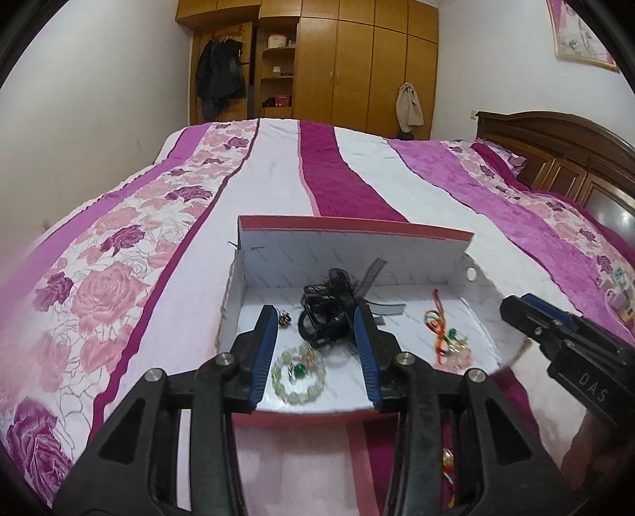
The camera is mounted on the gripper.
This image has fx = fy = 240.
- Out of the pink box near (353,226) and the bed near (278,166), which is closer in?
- The pink box
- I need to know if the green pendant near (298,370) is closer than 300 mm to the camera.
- Yes
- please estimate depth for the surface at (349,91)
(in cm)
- Around 210.2 cm
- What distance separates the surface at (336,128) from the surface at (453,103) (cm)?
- Around 171.4 cm
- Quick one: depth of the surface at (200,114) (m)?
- Around 2.523 m
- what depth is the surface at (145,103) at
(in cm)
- Around 156.6 cm
